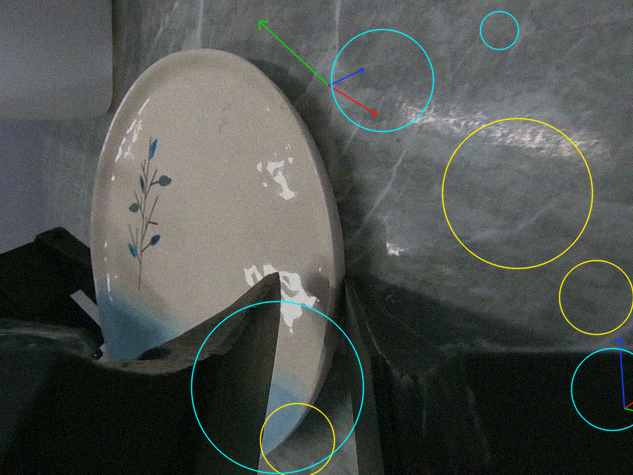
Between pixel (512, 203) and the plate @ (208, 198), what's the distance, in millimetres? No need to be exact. It's about 152 millimetres.
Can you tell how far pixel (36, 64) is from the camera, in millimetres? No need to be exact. Its depth is about 268 millimetres.
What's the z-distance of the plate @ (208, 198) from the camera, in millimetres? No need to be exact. The camera is 207 millimetres from the plate @ (208, 198).
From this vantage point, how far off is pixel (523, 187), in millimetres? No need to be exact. Approximately 104 millimetres.
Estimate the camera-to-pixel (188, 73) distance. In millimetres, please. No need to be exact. The depth is 210 millimetres.
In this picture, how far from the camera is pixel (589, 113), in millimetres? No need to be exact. Around 92 millimetres.
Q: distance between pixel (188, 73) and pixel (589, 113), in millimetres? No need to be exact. About 191 millimetres apart.
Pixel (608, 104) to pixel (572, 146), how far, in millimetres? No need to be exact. The distance is about 11 millimetres.
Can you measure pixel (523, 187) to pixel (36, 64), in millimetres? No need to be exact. 320 millimetres or so.
